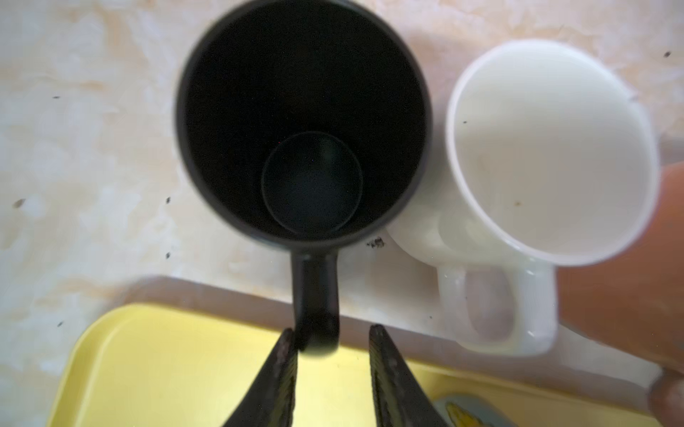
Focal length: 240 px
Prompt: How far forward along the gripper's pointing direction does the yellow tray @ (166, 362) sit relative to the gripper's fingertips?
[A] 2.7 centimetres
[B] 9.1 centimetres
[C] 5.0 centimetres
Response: [A]

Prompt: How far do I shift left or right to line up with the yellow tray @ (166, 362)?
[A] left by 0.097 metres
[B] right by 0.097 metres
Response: [A]

